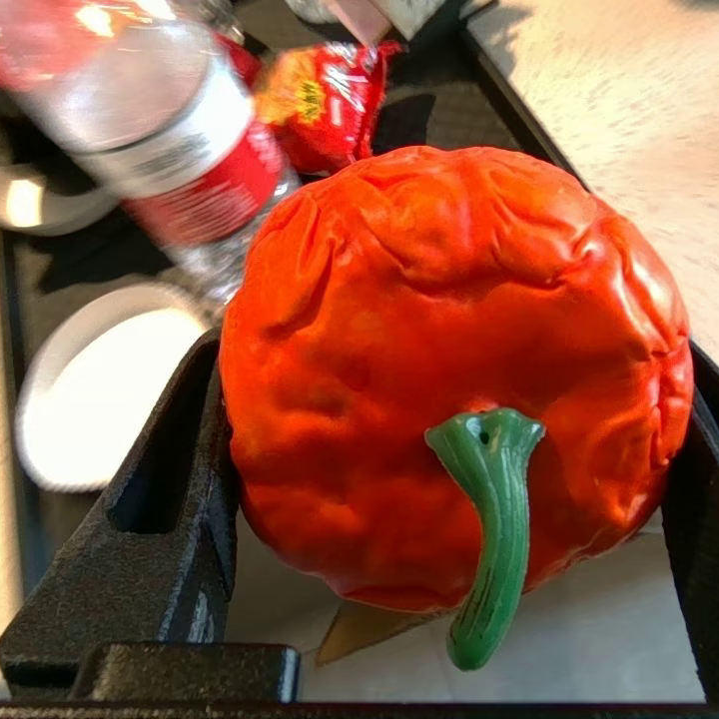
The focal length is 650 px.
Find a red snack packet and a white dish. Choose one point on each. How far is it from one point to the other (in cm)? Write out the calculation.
Red snack packet: at (320, 101), depth: about 33.9 cm
White dish: at (89, 390), depth: about 35.4 cm
Gap in the image plane: about 19.9 cm
Depth gap = 35.4 - 33.9 = 1.5 cm
Distance = sqrt(gap in the image plane^2 + depth gap^2) = sqrt(19.9^2 + 1.5^2) = 20.0 cm
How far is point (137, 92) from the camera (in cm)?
21.4
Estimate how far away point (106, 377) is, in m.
0.357
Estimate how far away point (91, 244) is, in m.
0.401
